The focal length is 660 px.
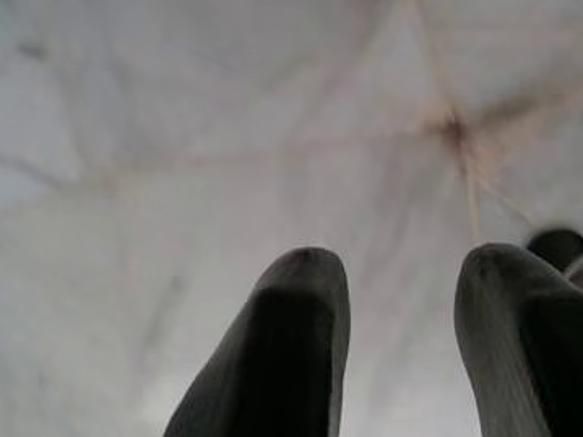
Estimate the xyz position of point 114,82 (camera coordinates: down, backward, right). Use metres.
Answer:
(-0.147, -0.738, -0.189)

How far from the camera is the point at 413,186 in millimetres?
640

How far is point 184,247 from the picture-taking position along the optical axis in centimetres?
70.6

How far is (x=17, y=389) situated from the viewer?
2.624 feet

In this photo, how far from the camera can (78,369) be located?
2.502ft

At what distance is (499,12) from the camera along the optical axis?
0.61m

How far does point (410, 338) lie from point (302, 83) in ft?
0.90

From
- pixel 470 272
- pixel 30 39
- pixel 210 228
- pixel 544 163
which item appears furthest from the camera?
pixel 30 39

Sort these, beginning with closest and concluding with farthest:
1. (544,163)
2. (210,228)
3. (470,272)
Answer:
1. (470,272)
2. (544,163)
3. (210,228)

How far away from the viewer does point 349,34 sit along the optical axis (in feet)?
2.14

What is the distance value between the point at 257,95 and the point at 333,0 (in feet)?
0.39

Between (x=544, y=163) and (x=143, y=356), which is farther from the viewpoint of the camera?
(x=143, y=356)

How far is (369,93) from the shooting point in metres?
0.65

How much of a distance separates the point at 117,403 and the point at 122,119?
309 millimetres

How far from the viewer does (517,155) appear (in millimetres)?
612

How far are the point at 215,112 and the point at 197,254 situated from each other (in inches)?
5.77

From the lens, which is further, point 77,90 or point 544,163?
point 77,90

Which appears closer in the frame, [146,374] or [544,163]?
[544,163]

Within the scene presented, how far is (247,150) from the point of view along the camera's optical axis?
0.68 meters

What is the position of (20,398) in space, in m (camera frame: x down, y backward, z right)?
(0.209, -0.799, -0.311)

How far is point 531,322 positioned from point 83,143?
0.73 m

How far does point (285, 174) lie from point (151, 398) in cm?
28.4

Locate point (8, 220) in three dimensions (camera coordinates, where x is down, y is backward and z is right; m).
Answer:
(0.002, -0.797, -0.322)
